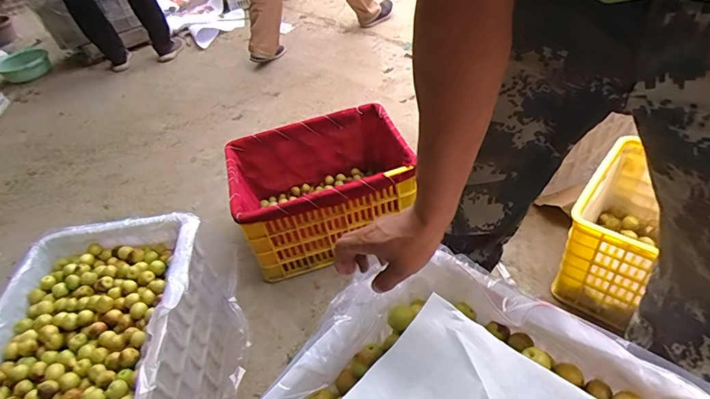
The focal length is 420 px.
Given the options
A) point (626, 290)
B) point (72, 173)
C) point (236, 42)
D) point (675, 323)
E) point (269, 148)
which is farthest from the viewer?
point (236, 42)

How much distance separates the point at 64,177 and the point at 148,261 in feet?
3.201

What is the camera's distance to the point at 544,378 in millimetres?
493

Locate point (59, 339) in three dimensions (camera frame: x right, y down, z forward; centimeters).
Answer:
(-54.7, 25.9, 78.4)

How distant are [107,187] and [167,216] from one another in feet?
2.535

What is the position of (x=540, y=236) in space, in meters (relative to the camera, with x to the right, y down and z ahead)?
(0.531, 0.107, 1.214)

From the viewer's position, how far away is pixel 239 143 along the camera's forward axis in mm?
1216

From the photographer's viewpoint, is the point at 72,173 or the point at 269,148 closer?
the point at 269,148

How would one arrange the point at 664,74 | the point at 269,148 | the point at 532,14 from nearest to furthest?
the point at 664,74 → the point at 532,14 → the point at 269,148

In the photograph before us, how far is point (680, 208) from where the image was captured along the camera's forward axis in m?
0.565

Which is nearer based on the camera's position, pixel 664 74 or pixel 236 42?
pixel 664 74

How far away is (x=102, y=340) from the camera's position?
78.0cm

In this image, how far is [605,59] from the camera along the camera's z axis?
0.502 metres

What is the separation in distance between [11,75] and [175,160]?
1405mm

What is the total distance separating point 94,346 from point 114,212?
2.509 feet

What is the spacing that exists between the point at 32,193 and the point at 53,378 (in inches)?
43.66

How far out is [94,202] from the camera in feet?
4.876

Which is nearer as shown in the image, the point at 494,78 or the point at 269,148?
the point at 494,78

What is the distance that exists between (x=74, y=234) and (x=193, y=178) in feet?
2.106

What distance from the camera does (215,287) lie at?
104.6cm

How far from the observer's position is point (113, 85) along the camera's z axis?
228.3cm

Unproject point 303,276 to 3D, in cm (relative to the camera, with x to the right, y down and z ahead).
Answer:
(-14.4, 21.4, 117.8)

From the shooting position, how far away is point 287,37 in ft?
8.496
